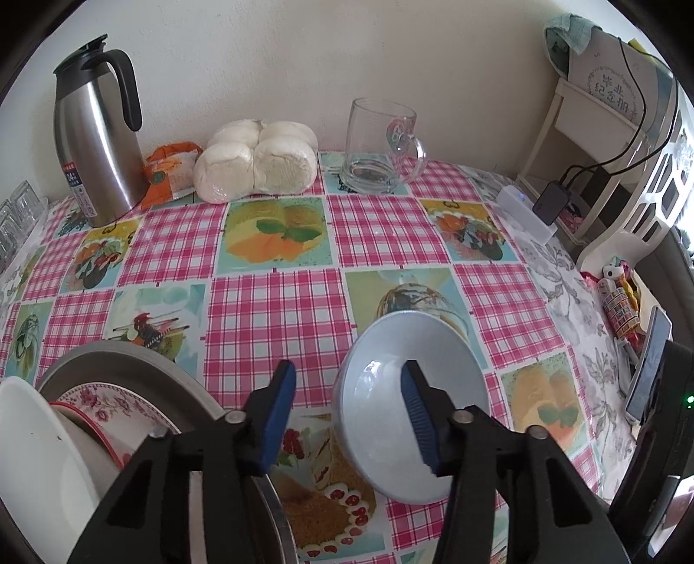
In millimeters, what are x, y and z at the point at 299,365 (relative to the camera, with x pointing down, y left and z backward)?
(51, 36, -195)

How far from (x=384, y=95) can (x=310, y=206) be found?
10.20 inches

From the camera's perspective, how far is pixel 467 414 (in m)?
0.07

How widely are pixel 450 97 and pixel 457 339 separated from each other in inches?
17.61

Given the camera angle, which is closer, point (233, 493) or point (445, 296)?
point (233, 493)

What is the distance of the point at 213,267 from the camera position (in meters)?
0.23

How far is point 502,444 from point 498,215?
386 millimetres

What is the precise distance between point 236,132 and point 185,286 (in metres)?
0.20

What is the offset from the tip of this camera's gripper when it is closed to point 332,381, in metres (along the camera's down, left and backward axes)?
(0.027, 0.010, -0.061)

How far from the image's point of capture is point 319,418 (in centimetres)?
17.5

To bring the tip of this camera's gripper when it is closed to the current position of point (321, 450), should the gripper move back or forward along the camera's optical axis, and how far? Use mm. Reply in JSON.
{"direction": "forward", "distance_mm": 32}

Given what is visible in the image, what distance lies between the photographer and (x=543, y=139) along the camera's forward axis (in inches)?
14.53

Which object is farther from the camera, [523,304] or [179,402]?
[523,304]

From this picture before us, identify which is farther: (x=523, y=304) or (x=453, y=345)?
(x=523, y=304)

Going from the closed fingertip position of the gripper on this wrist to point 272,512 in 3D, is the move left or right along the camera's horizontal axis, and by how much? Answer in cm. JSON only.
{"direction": "left", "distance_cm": 3.4}

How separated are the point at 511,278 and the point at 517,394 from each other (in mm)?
144

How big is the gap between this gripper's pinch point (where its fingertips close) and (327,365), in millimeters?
71

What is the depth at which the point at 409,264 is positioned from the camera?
0.860 feet

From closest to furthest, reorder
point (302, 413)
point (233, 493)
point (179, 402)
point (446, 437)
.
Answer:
1. point (233, 493)
2. point (446, 437)
3. point (179, 402)
4. point (302, 413)

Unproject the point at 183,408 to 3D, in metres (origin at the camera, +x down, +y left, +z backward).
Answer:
(0.059, 0.088, -0.115)

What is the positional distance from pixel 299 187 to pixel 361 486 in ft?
1.01

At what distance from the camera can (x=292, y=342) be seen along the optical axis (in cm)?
20.4

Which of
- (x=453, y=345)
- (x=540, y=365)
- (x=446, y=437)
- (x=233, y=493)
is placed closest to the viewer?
(x=233, y=493)

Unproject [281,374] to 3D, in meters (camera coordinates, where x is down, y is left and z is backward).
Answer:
(0.029, 0.025, -0.098)

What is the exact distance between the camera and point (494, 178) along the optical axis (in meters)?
0.42

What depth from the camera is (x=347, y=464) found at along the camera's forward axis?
159mm

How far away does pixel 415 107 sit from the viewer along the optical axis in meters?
0.37
